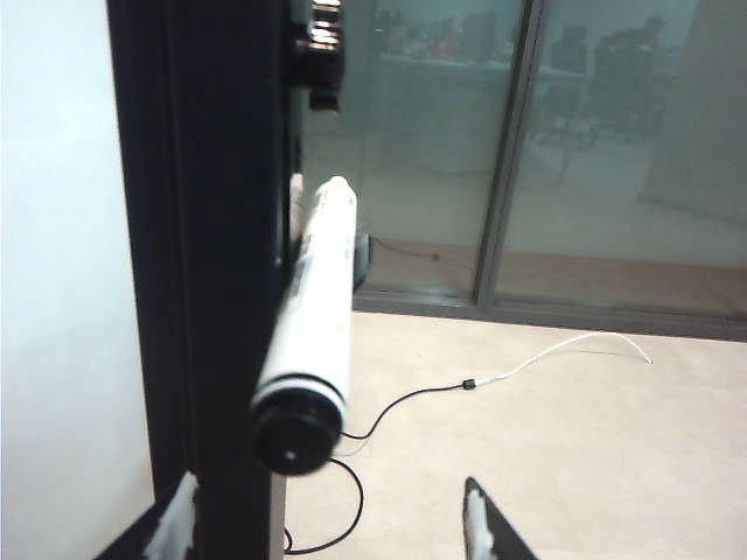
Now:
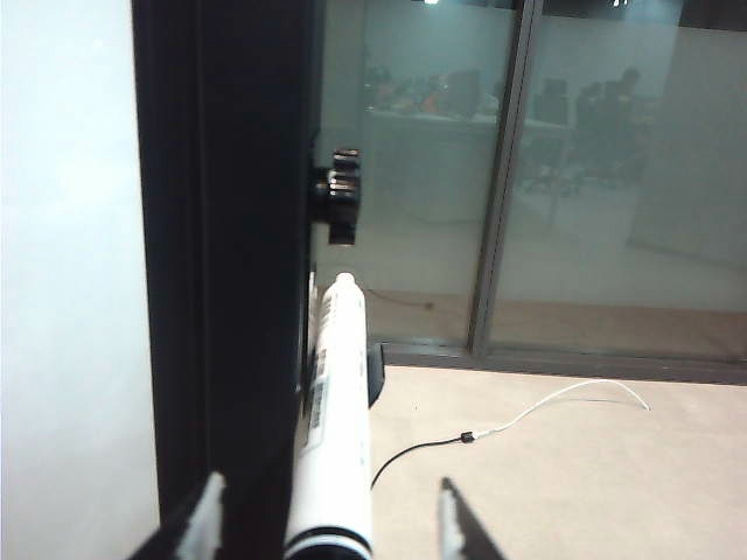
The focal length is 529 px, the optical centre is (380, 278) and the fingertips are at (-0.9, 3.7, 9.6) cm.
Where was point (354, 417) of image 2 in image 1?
[335, 291]
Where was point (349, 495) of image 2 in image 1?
[325, 350]
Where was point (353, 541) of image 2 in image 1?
[324, 388]
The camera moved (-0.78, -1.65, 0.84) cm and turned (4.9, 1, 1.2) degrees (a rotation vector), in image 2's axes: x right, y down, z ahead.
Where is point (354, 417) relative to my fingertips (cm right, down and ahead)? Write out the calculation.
Same point in image 1: (335, 291)
Lens distortion: small
With the camera's turn undone = (335, 291) rotated by (-4.9, -1, -1.2) degrees = (326, 338)
Parallax in y = 338 − 417 = -79 px
Pixels from centre = 338 − 278 = 60 px
Depth = (focal length × move down − pixels from centre × move ahead) ÷ parallax = (529 × (-1.65) − 60 × 0.84) ÷ (-79) = (-872.85 − 50.4) ÷ (-79) = -923.25 ÷ (-79) = 11.7 cm
Right of the camera = (x − centre x) × depth ÷ focal length = (354 − 380) × 11.7 ÷ 529 = -0.6 cm
Down from the camera = (y − centre y) × depth ÷ focal length = (417 − 278) × 11.7 ÷ 529 = 3.1 cm
From the fingertips = (right, down, depth) − fingertips = (-0.6, 3.1, 11.7) − (-0.9, 3.7, 9.6) = (0.3, -0.6, 2.1) cm
Would the fingertips close on that exact spot? no
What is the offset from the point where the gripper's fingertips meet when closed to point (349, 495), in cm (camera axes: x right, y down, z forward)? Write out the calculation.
Same point in image 1: (325, 350)
Lens distortion: small
With the camera's turn undone = (325, 350) rotated by (-4.9, -1, -1.2) degrees = (317, 398)
Parallax in y = 398 − 495 = -97 px
Pixels from centre = 398 − 278 = 120 px
Depth = (focal length × move down − pixels from centre × move ahead) ÷ parallax = (529 × (-1.65) − 120 × 0.84) ÷ (-97) = (-872.85 − 100.8) ÷ (-97) = -973.65 ÷ (-97) = 10.0 cm
Right of the camera = (x − centre x) × depth ÷ focal length = (349 − 380) × 10.0 ÷ 529 = -0.6 cm
Down from the camera = (y − centre y) × depth ÷ focal length = (495 − 278) × 10.0 ÷ 529 = 4.1 cm
From the fingertips = (right, down, depth) − fingertips = (-0.6, 4.1, 10.0) − (-0.9, 3.7, 9.6) = (0.3, 0.4, 0.4) cm
Would the fingertips close on that exact spot? yes
